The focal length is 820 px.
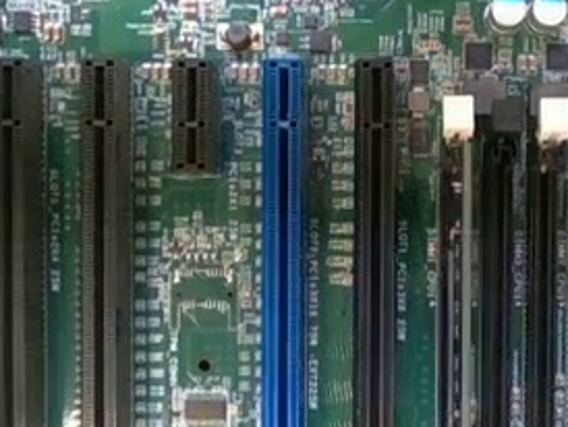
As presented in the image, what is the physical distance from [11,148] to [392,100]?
86 millimetres

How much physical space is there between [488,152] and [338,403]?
6.8 centimetres

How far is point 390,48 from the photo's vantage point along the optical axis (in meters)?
0.191

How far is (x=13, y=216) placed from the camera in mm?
193

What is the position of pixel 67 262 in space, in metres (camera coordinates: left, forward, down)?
(0.050, 0.198, 0.012)

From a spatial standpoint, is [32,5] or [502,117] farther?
[32,5]

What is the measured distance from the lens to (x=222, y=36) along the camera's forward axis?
0.195 meters

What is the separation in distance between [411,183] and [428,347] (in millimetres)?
38

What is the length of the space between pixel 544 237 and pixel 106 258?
3.93 inches

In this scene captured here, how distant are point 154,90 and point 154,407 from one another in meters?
0.074

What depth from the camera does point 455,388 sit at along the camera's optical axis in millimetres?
184

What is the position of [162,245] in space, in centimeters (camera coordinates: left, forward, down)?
(2.8, 19.6, 0.8)

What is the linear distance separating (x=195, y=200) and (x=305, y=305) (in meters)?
0.036

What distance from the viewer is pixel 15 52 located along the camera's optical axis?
0.660 ft

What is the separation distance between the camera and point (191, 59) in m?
0.188

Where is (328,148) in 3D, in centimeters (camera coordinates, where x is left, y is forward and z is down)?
(-1.1, 19.2, -1.5)

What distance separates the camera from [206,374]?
0.194m

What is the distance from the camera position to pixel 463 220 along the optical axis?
0.177m

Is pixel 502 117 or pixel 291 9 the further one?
pixel 291 9

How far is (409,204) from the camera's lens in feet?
0.620

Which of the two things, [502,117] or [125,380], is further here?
[125,380]
